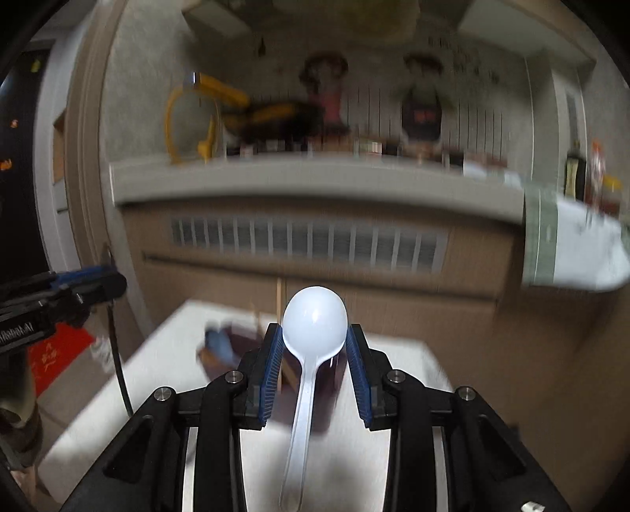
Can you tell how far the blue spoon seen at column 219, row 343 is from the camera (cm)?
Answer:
30.0 cm
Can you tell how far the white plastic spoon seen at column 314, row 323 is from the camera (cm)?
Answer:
13.0 cm
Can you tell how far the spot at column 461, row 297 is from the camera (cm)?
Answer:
40.5 cm
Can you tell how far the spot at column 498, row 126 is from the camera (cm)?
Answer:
63.5 cm
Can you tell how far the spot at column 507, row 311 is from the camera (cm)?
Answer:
38.1 cm
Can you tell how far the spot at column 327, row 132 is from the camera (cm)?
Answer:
84.3 cm
